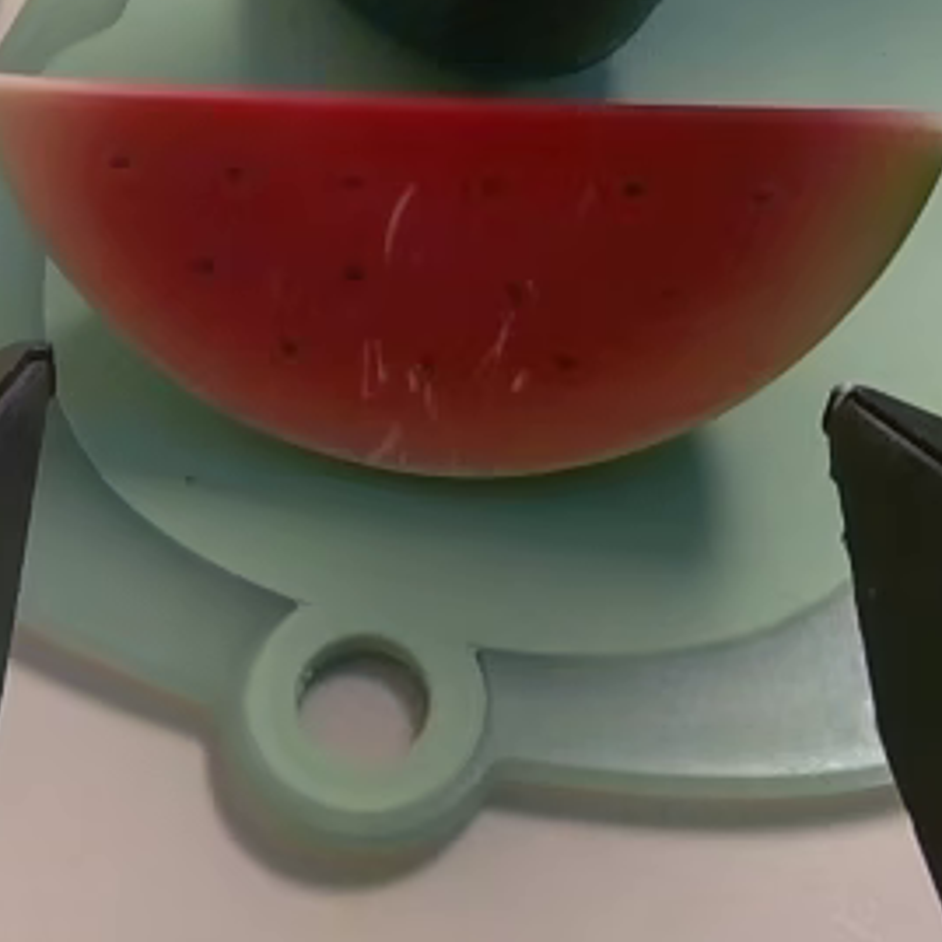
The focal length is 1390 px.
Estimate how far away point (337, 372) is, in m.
0.205
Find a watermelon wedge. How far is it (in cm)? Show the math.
Location: (446, 285)
Endpoints: (61, 268), (855, 299)
Size in the image = √((855 - 61)² + (299 - 268)²) = 795 px
Actual size ≈ 11.2 cm
Distance from the camera = focal length · actual size / size in the image = 1390 · 11.2 / 795 = 19.6 cm
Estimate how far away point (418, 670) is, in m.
0.202
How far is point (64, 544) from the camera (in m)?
0.226
